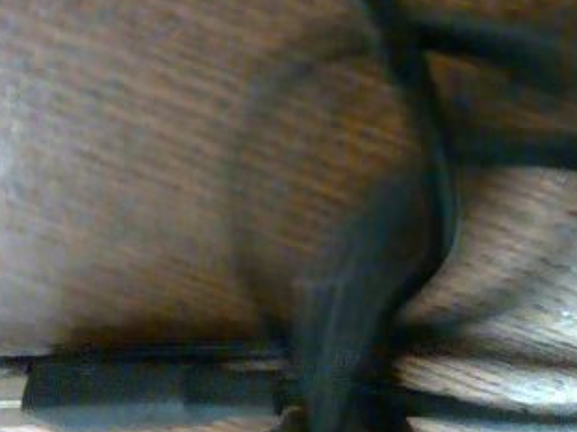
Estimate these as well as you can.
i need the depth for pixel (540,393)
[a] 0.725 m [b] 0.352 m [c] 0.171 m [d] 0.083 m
d
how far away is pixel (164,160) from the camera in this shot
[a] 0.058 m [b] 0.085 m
b
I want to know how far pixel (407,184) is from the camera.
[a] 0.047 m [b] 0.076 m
b
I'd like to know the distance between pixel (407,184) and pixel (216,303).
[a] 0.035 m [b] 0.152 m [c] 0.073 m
a
